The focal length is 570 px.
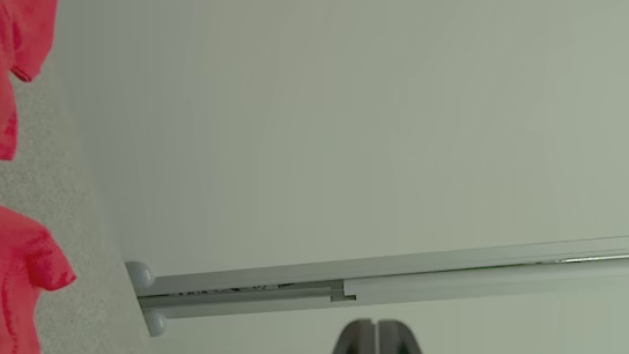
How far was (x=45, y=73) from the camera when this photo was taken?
0.332 metres

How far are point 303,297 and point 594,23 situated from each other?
0.467m

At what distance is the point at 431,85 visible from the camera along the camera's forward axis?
2.046ft

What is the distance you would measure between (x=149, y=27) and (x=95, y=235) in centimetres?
35.5

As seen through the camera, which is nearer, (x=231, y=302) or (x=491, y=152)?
(x=491, y=152)

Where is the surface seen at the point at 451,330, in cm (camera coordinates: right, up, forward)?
(17.7, -20.0, 72.0)

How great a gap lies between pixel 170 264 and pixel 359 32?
14.74 inches

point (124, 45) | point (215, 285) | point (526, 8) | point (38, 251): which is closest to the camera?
point (38, 251)

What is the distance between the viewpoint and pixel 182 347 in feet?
2.611

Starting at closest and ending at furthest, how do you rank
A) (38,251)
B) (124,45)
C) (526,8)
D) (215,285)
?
(38,251) → (526,8) → (124,45) → (215,285)

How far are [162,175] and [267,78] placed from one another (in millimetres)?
175

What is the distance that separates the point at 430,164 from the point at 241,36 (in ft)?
0.814

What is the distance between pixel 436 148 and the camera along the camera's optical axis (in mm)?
647

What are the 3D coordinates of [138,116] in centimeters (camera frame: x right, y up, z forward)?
(-19.7, 6.6, 69.2)

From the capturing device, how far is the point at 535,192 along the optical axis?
644mm

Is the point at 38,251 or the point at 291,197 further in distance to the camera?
the point at 291,197

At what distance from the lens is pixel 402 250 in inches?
28.20

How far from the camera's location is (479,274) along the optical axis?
69.5cm

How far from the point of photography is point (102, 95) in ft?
2.252

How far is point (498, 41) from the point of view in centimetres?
59.5

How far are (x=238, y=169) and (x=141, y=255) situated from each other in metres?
0.176

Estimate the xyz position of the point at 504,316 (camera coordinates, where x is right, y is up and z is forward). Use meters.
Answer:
(0.243, -0.178, 0.702)

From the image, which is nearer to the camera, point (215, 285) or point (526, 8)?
point (526, 8)
